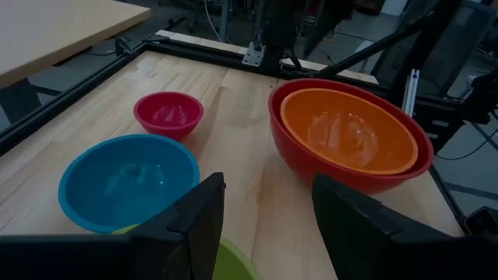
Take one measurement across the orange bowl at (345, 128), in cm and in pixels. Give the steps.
True size ~ 21.6 cm
Edge pixels: (282, 104), (416, 158)
Size in the image = sqrt((416 - 282)**2 + (158 - 104)**2) = 144 px
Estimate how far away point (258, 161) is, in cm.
45.2
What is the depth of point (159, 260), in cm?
4.3
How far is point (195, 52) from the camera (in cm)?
73.4
